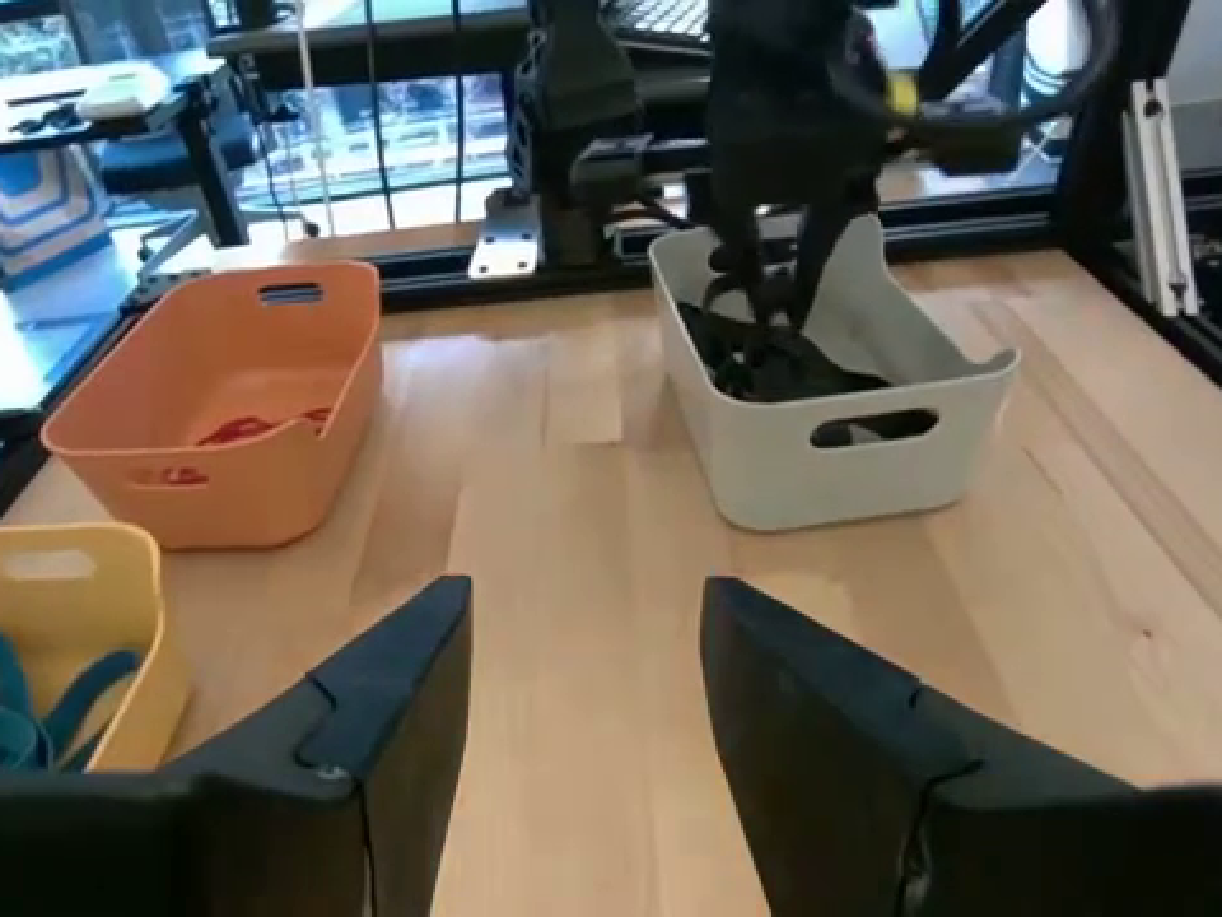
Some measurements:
[request] If the robot picked up the orange basket @ (248, 472), which horizontal direction would it need to carry it to reach the yellow basket @ (57, 584)?
[reply] left
[request] Would a 7.9 cm gap between the fingers be too small for the orange basket @ (248, 472)? Return a boolean.
[reply] true
